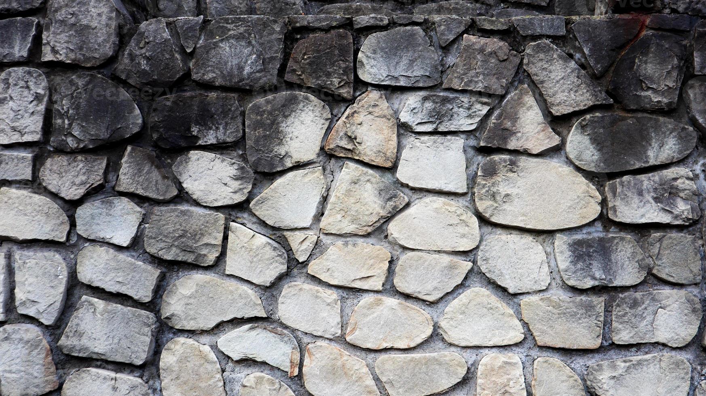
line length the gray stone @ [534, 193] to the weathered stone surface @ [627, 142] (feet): 1.0
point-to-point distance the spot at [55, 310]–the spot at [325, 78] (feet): 3.4
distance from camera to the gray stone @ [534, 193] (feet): 5.3
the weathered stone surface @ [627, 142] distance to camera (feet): 5.3
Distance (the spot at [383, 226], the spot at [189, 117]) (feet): 2.1
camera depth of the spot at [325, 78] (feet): 5.3
